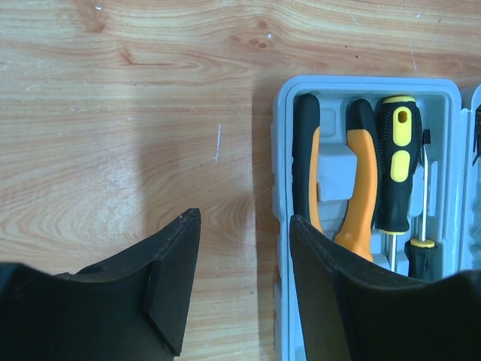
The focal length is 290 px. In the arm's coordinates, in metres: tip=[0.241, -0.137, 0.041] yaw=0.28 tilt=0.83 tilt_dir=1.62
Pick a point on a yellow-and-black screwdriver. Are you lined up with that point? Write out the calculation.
Yellow-and-black screwdriver: at (400, 125)
Going straight down, the gripper lands at: (232, 210)
Offset right in the image ≈ 0.093 m
Offset up in the image ≈ 0.051 m
Image right, in the arm's axes = (cos(yaw), sin(yaw)) = (cos(0.28), sin(0.28)) = (0.961, 0.276)
Image up, in the arm's axes = (-sin(yaw), cos(yaw)) = (-0.276, 0.961)
Move = offset right × image right + offset up × image up = 0.093 × (0.961, 0.276) + 0.051 × (-0.276, 0.961) = (0.075, 0.075) m
Goal = tip + move = (0.241, -0.137) + (0.075, 0.075) = (0.316, -0.062) m
Length of the move = √(0.075² + 0.075²) = 0.106 m
Lined up (within 0.02 m)? 0.106 ≥ 0.02, so no
